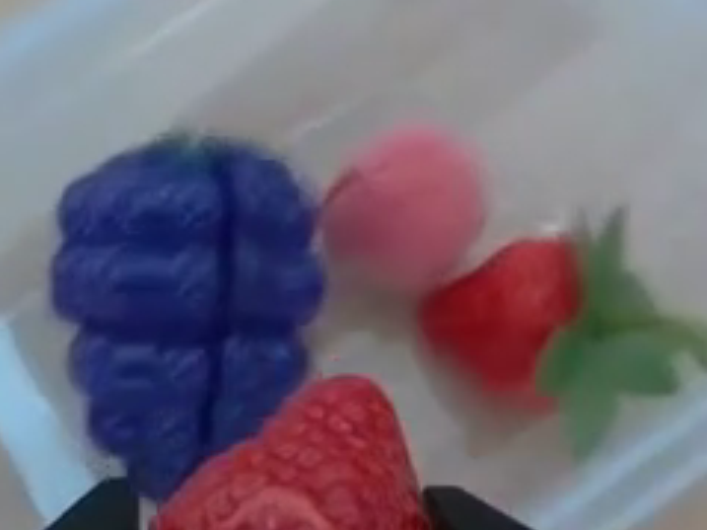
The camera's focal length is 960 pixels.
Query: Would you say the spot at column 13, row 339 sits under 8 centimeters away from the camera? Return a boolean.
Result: false
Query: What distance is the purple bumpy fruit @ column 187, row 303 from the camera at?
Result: 15.1 centimeters
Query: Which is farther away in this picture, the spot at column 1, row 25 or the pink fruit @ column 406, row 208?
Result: the spot at column 1, row 25
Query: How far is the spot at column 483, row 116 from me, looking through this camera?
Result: 21.9 centimeters
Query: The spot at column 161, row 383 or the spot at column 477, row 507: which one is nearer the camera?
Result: the spot at column 477, row 507
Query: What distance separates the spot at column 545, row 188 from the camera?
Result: 21.2 centimeters
